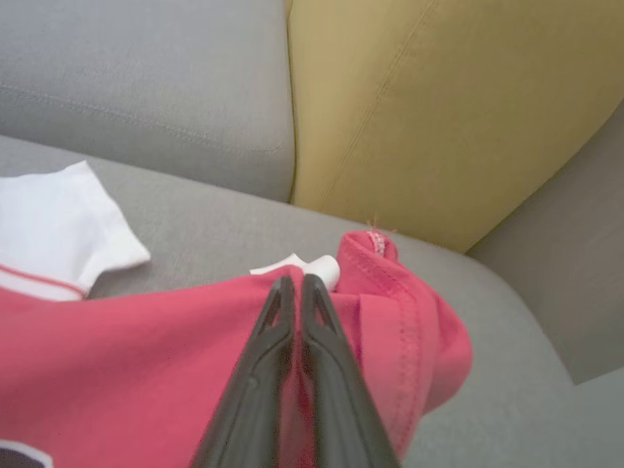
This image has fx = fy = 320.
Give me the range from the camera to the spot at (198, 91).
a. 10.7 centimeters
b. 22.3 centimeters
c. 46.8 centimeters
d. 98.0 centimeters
c
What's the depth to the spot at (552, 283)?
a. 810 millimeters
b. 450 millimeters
b
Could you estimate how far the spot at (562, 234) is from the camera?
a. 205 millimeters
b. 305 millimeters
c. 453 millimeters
c
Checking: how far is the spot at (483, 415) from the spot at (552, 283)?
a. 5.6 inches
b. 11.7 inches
b
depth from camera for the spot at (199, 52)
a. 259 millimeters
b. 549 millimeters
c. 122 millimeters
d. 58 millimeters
b
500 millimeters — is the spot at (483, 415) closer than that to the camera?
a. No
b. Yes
b
